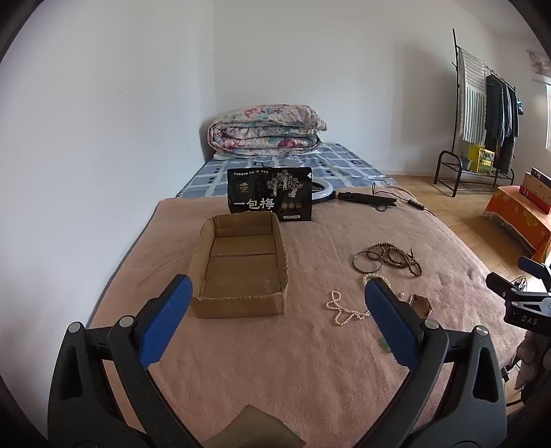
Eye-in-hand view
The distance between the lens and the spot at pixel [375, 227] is fifty-five centimetres.
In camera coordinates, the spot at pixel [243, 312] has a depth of thirty-two centimetres.
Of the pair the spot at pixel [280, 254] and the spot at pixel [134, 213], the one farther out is the spot at pixel [134, 213].
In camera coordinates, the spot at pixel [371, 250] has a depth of forty-seven centimetres.
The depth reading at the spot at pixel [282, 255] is forty-one centimetres.
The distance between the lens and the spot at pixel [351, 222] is fifty-eight centimetres.
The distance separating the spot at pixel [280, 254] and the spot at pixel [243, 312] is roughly fourteen centimetres.
